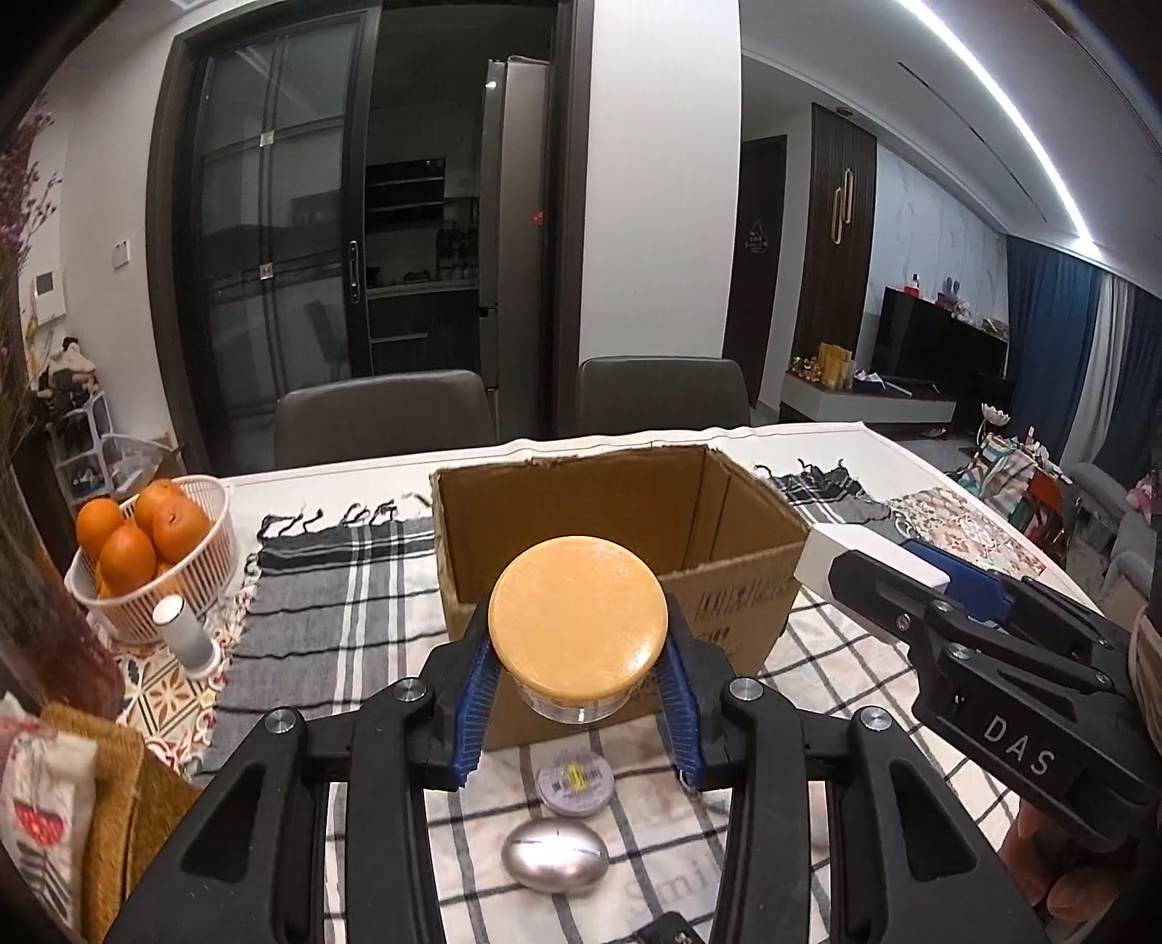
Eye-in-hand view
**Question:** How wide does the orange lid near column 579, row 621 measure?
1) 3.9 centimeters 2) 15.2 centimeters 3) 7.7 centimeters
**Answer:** 1) 3.9 centimeters

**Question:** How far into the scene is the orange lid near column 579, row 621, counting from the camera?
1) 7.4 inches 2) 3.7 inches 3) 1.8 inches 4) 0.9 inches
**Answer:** 2) 3.7 inches

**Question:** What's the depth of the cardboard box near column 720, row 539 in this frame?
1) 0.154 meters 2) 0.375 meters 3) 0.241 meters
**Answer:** 2) 0.375 meters

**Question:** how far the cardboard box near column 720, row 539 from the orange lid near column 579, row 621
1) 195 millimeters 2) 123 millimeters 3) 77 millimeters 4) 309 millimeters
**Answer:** 4) 309 millimeters

